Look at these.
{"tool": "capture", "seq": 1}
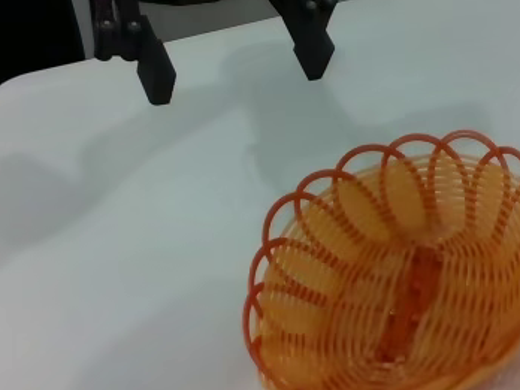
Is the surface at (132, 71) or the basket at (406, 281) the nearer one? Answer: the basket at (406, 281)
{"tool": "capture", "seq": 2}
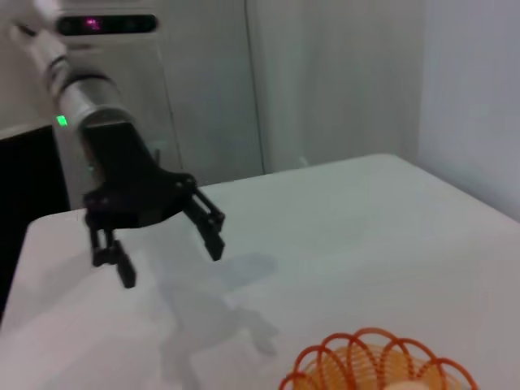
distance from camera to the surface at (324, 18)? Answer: 1155 millimetres
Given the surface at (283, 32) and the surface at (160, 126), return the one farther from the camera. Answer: the surface at (160, 126)
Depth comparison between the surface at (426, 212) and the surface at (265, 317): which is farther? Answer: the surface at (426, 212)
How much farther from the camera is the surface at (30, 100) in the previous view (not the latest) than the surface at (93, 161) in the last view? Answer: 332 millimetres
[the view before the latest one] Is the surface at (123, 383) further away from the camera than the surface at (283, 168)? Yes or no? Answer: no
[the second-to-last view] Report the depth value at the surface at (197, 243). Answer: 529 millimetres
